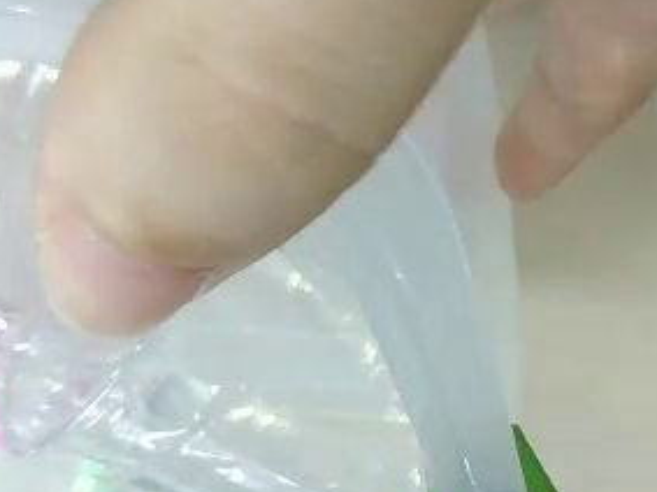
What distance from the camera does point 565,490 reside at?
40.3 centimetres

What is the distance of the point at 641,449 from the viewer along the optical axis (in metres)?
0.365

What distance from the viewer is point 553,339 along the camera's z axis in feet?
1.129

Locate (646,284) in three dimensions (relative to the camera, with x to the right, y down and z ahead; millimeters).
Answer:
(122, 14, 308)

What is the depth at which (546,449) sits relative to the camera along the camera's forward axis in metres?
0.387

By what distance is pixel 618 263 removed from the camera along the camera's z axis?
30.8 centimetres

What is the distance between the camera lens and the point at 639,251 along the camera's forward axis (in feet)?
0.985

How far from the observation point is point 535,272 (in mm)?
326

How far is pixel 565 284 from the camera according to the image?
324mm

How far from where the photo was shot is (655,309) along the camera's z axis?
314 mm
